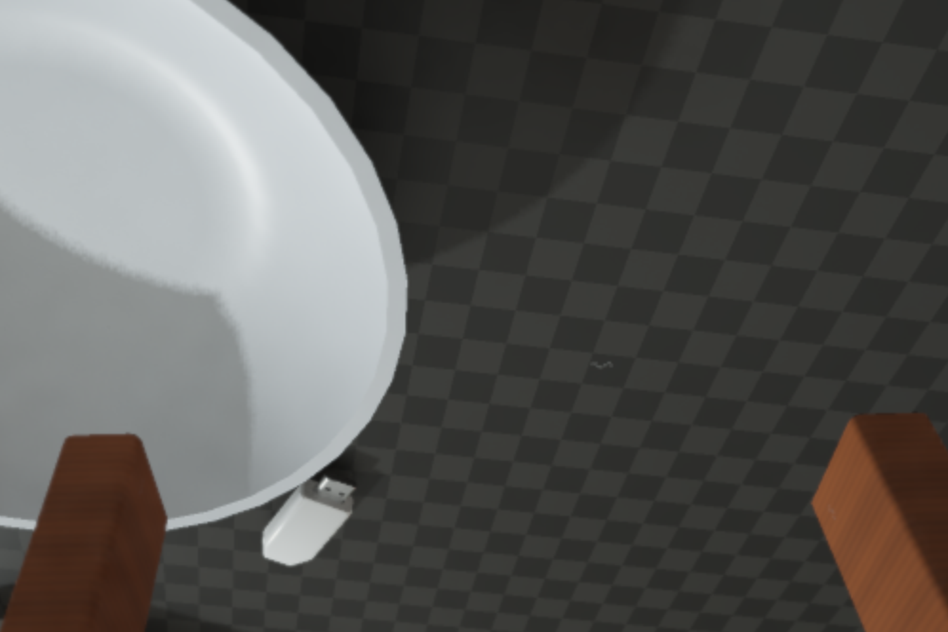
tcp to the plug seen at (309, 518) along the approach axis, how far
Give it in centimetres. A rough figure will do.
5 centimetres more.
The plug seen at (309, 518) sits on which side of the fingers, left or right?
Confirmed: left.
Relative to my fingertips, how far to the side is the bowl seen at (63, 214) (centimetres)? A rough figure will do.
About 7 centimetres to the left.
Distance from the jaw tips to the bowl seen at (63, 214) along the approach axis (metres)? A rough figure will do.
Still 0.06 metres.
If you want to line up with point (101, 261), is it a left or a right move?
Easy: left.
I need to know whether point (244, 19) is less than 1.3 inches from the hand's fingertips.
No
